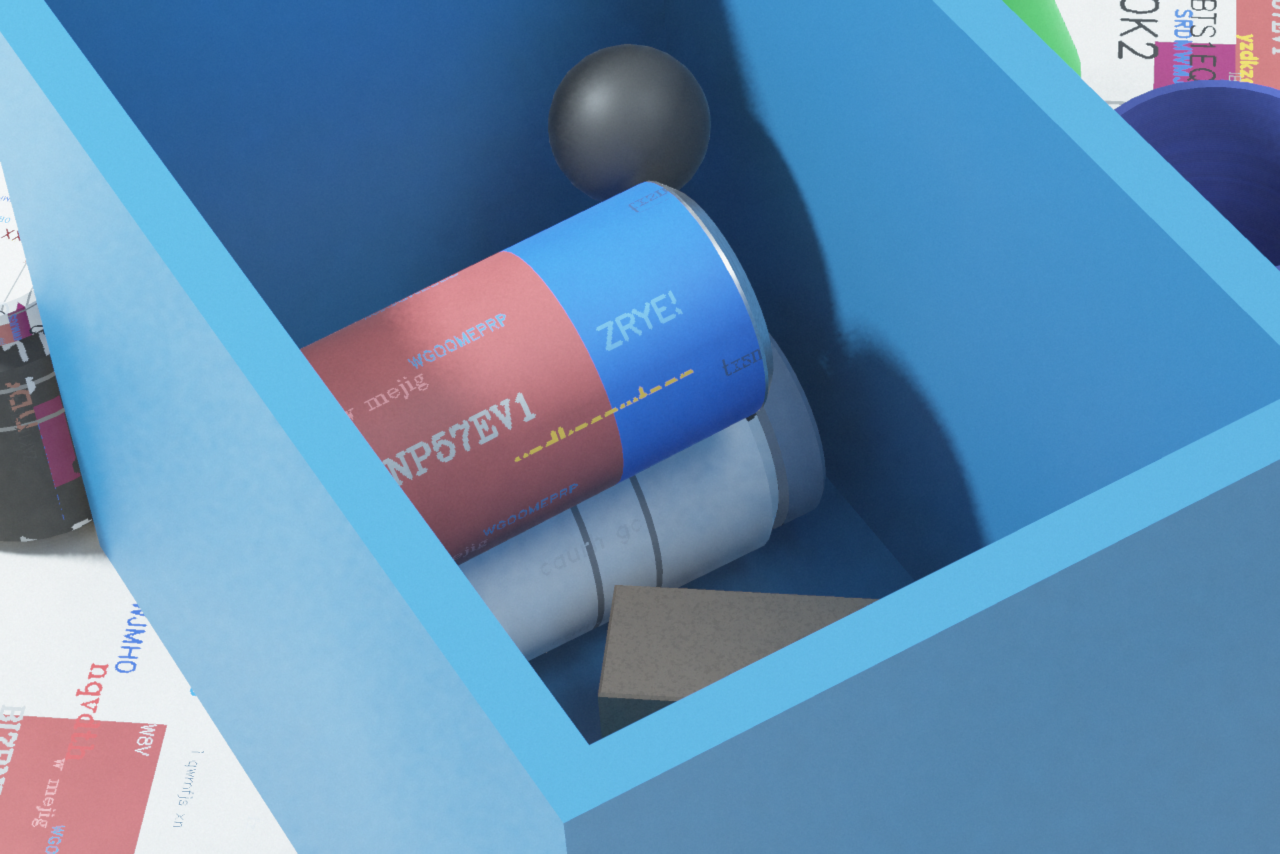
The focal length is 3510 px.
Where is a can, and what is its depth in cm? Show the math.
Position in the image: (555, 366)
Opposite edges: (494, 255), (611, 485)
Size in pixels = sqrt((611 - 494)^2 + (485 - 255)^2) = 258 px
Real size ≈ 6.5 cm
Distance from the camera = focal length * real size / size in pixels = 3510 * 6.5 / 258 = 88.4 cm
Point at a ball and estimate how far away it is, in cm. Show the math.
Position in the image: (628, 121)
Opposite edges: (548, 132), (708, 109)
Size in pixels = sqrt((708 - 548)^2 + (132 - 109)^2) = 162 px
Real size ≈ 4.2 cm
Distance from the camera = focal length * real size / size in pixels = 3510 * 4.2 / 162 = 91.0 cm
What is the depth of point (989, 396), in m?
0.877
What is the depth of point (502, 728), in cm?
67.7
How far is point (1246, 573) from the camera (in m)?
0.735
